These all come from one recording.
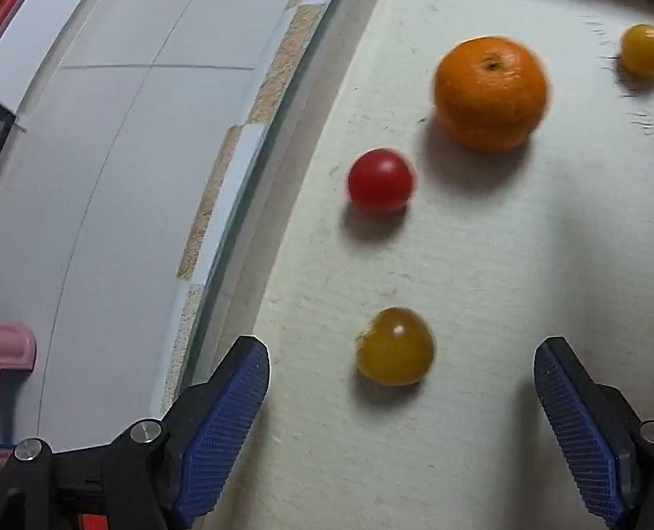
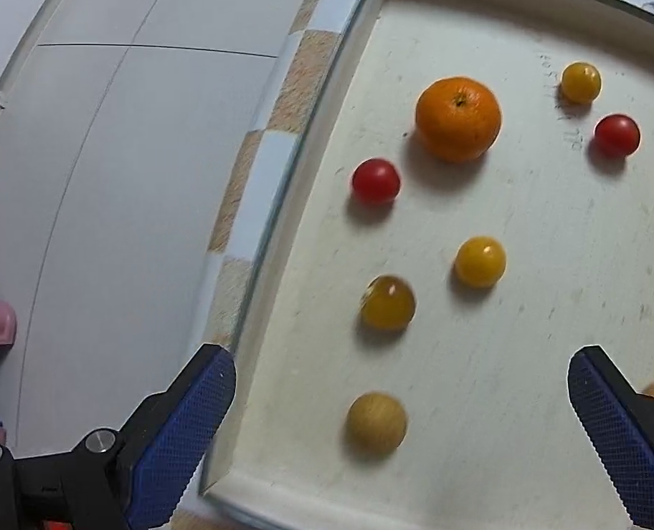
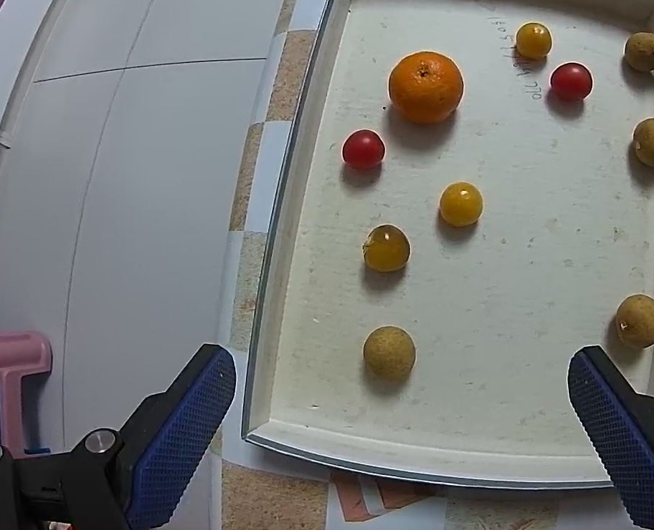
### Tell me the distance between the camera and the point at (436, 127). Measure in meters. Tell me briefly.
The depth is 0.225 meters.

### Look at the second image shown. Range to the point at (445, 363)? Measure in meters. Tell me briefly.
Maybe 0.184 meters.

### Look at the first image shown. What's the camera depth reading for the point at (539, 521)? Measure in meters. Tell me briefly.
Close to 0.112 meters.

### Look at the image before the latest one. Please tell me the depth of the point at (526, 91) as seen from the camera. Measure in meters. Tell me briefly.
I'd say 0.197 meters.

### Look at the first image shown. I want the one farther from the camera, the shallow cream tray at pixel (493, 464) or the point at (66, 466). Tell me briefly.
The shallow cream tray at pixel (493, 464), it's more distant.

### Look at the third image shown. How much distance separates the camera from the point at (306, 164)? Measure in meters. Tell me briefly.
0.232 meters from the camera.

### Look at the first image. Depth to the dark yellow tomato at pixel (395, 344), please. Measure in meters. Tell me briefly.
About 0.117 meters.

